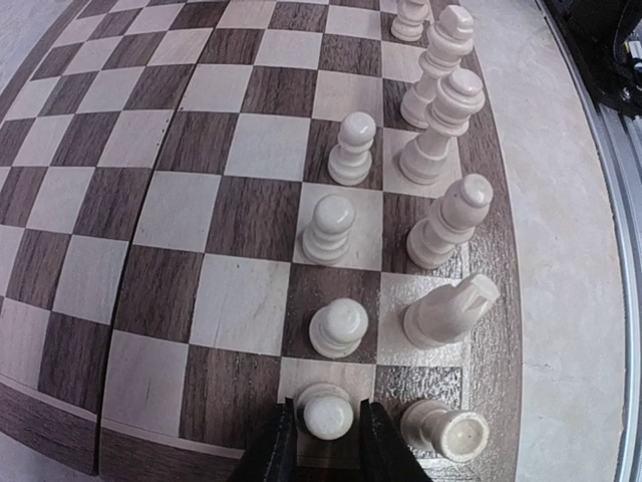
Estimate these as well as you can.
Prompt: Say the depth of the spot at pixel column 27, row 332.
(A) 9.9 cm
(B) 16.6 cm
Response: (A) 9.9 cm

Prompt: Depth to the spot at pixel column 231, row 68, please.
(A) 10.5 cm
(B) 7.5 cm
(C) 14.7 cm
(D) 5.4 cm
Response: (C) 14.7 cm

Prompt: What's the camera's distance to the spot at pixel column 345, row 21?
(A) 34.3 cm
(B) 16.6 cm
Response: (B) 16.6 cm

